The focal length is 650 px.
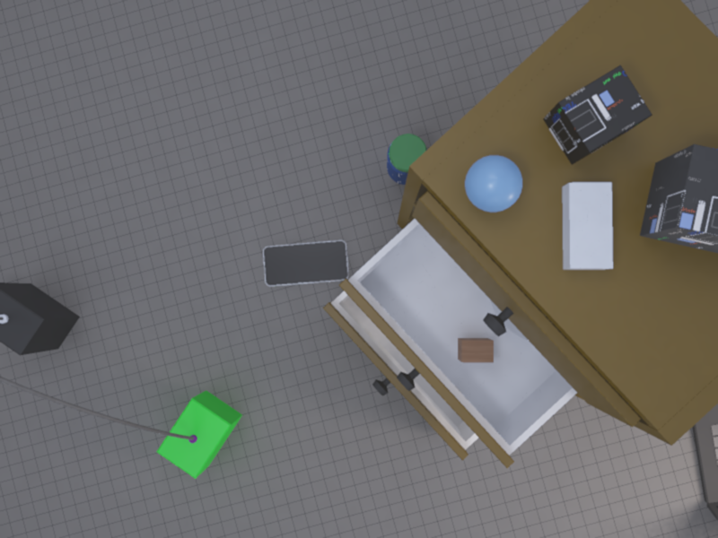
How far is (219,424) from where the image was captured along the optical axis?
99.7cm

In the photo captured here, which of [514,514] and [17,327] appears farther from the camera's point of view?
[514,514]

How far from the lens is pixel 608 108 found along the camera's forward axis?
21.40 inches

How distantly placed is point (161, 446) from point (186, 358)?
15.3 centimetres

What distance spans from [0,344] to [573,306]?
0.958 meters

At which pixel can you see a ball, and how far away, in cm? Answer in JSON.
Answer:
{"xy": [494, 183], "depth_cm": 55.0}

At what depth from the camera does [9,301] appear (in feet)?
3.216

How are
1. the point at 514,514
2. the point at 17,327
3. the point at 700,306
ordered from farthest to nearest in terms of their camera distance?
the point at 514,514 → the point at 17,327 → the point at 700,306

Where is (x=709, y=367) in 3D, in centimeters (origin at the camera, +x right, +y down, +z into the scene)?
(31.7, 8.9, 58.6)

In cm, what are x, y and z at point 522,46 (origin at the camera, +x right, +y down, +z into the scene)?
(27.6, -37.6, 109.1)

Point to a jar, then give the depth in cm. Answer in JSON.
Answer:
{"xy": [403, 156], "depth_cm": 97.5}

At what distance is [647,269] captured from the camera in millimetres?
591

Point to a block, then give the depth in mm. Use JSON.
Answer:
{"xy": [587, 226], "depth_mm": 572}

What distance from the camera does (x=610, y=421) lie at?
1061 millimetres

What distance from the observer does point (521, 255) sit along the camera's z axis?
0.595 m

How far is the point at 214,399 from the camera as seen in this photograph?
106.6 cm

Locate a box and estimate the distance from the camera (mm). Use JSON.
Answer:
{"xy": [596, 115], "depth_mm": 544}

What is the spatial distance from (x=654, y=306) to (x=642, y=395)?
0.082 metres

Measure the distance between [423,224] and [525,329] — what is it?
0.529 ft

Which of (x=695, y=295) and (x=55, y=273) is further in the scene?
(x=55, y=273)

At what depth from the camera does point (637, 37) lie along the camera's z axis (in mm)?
600
